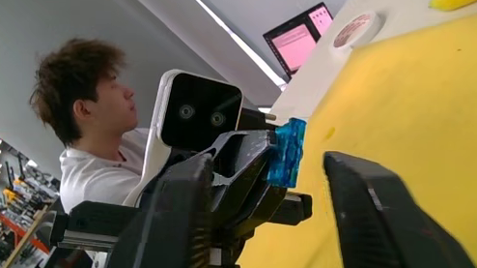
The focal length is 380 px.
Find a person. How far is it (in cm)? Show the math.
Position in the image: (94, 125)
Opposite edges: (55, 134), (136, 109)
Span in pixels = √((136 - 55)² + (134 - 109)²) = 85 px
Real span ≈ 19.7 cm
Depth = focal length · real span / span in pixels = 380 · 19.7 / 85 = 88.1 cm
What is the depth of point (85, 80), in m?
0.873
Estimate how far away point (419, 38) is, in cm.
49.5
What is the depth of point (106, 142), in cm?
90.8
